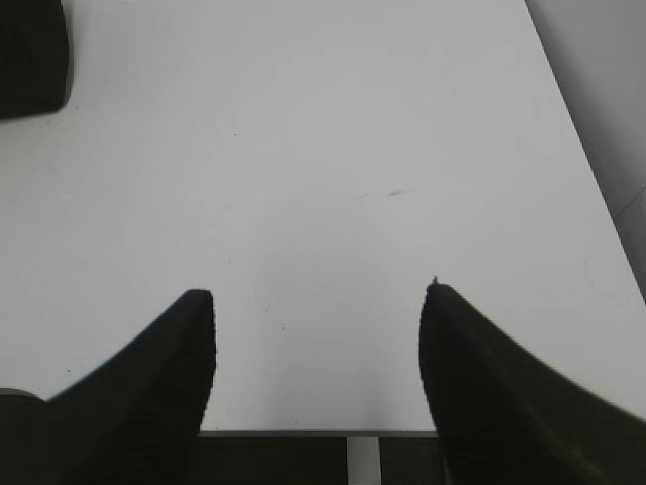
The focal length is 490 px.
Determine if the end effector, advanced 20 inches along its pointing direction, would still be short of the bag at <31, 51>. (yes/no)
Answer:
No.
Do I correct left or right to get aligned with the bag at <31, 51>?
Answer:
left
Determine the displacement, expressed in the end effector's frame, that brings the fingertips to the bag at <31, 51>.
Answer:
Left: 7.4 inches, up: 1.6 inches, forward: 10.1 inches.
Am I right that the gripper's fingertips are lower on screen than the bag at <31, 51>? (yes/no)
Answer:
Yes.
